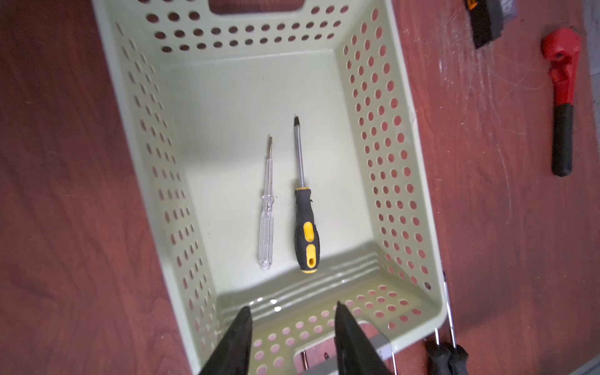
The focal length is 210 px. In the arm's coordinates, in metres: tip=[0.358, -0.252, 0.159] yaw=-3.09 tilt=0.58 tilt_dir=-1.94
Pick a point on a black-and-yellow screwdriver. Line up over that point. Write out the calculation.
Black-and-yellow screwdriver: pixel (306, 227)
Spot straight below the gripper: (264, 247)
Error right in the image: about 0.041 m
Error up in the image: about 0.020 m
Image right, in the arm's axes = (cos(yaw), sin(yaw)) = (cos(-3.09), sin(-3.09)) = (-0.999, -0.052)
Image up, in the arm's axes = (-sin(yaw), cos(yaw)) = (0.052, -0.999)
Move = error right * image right + error up * image up = 0.041 * (-0.999, -0.052) + 0.020 * (0.052, -0.999) = (-0.040, -0.022) m
Goal = tip + move = (0.358, -0.252) + (-0.040, -0.022) = (0.318, -0.274) m
Distance to move = sqrt((-0.040)^2 + (-0.022)^2) = 0.046 m
Lined up before moving (within 0.02 m)? 0.046 >= 0.02, so no
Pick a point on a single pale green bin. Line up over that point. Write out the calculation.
Single pale green bin: pixel (383, 129)
Spot straight below the gripper: (264, 247)
Error right in the image: about 0.111 m
Error up in the image: about 0.111 m
Image right, in the arm's axes = (cos(yaw), sin(yaw)) = (cos(-3.09), sin(-3.09)) = (-0.999, -0.052)
Image up, in the arm's axes = (-sin(yaw), cos(yaw)) = (0.052, -0.999)
Move = error right * image right + error up * image up = 0.111 * (-0.999, -0.052) + 0.111 * (0.052, -0.999) = (-0.105, -0.117) m
Goal = tip + move = (0.358, -0.252) + (-0.105, -0.117) = (0.253, -0.369) m
Distance to move = sqrt((-0.105)^2 + (-0.117)^2) = 0.157 m
Lined up before moving (within 0.02 m)? 0.157 >= 0.02, so no
